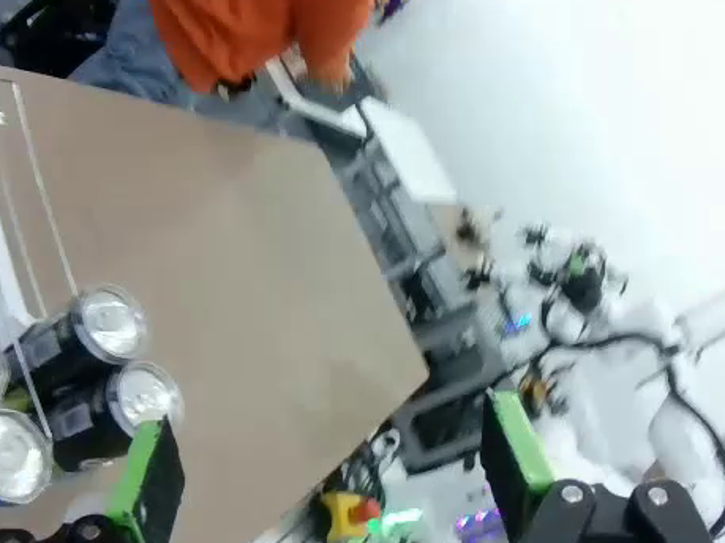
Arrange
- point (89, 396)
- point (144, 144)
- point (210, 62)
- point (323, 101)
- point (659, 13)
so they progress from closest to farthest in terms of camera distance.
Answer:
1. point (89, 396)
2. point (144, 144)
3. point (210, 62)
4. point (323, 101)
5. point (659, 13)

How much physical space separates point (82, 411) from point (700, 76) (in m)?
4.603

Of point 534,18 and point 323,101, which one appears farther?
point 534,18

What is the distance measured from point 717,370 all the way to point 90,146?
174.59 inches

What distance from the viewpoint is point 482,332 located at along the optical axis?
8.996ft

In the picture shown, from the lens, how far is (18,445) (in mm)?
256

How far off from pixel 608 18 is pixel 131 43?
4.120 metres

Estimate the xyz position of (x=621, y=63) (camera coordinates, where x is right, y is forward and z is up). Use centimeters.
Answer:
(202.5, 391.4, 155.1)

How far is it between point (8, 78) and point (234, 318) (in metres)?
0.417

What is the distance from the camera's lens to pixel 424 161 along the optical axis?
3.284 meters

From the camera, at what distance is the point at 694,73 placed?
3689 mm

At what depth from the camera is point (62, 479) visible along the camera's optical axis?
0.406 metres

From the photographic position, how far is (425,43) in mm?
4502

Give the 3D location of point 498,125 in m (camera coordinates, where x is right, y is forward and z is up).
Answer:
(1.083, 4.337, 1.132)

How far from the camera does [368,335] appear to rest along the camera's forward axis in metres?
1.096

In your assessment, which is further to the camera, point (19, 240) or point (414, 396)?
point (414, 396)

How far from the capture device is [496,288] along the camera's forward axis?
2.777 m

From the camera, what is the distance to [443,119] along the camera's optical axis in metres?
4.498

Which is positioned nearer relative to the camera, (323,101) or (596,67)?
(323,101)

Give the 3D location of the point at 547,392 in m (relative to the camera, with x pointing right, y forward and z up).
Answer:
(1.013, 2.988, -0.661)

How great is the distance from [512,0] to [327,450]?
171.77 inches

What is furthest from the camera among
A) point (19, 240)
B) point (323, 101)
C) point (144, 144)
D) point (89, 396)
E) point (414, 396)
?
point (414, 396)

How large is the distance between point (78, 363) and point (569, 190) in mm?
4262
